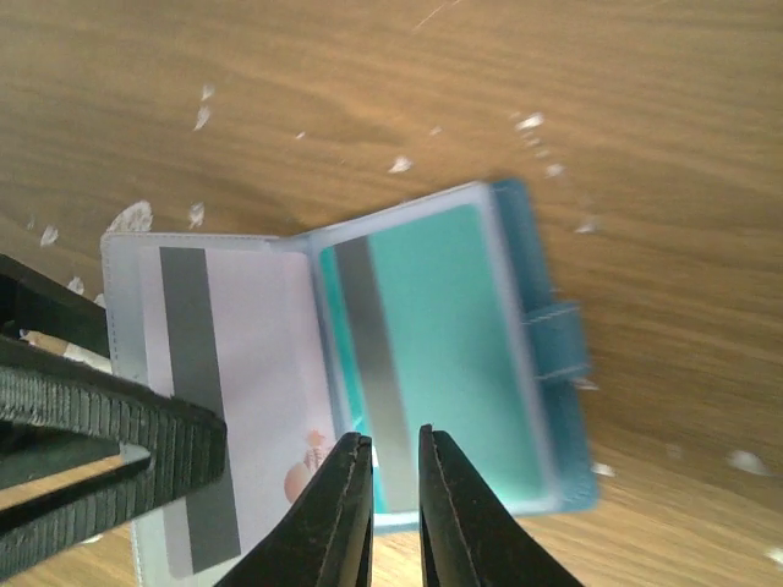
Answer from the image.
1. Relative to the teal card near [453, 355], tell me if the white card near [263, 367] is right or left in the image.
left
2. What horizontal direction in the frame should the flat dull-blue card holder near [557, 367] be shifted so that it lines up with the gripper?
left
